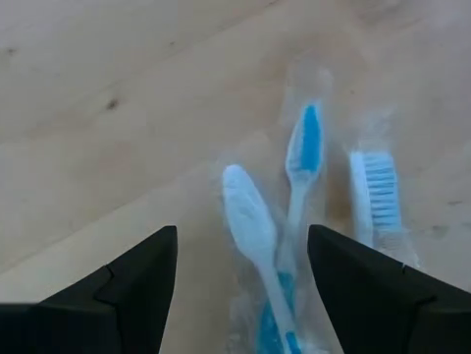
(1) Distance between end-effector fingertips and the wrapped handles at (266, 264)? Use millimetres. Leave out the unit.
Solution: 15
